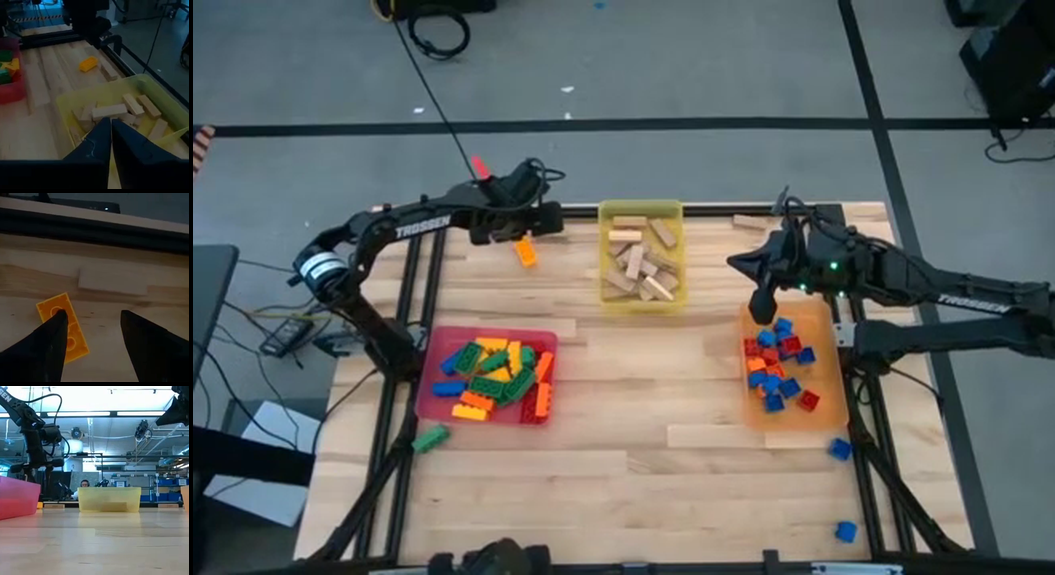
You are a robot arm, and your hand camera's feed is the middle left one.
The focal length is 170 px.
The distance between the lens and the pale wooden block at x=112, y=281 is 7.4in.
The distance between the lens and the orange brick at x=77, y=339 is 6.6in.
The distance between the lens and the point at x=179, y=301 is 8.6in.
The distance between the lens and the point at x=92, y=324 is 7.6in.
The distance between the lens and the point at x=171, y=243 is 8.1in.
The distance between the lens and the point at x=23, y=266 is 7.1in.
